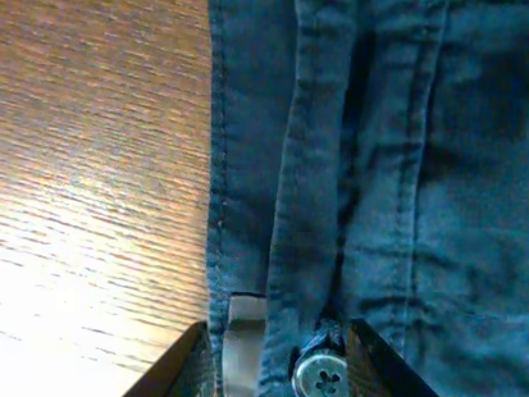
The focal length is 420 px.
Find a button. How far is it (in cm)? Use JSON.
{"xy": [320, 377], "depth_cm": 11.2}
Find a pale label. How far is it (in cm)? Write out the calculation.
Position in the image: (245, 337)
Endpoints: (222, 349), (260, 355)
Size in pixels = sqrt((260 - 222)^2 + (355 - 349)^2) = 38 px
Real size: about 1.0 cm
Depth = focal length * real size / size in pixels = 420 * 1.0 / 38 = 11.1 cm
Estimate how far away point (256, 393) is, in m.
0.114
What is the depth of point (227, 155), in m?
0.105
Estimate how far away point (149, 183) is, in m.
0.110
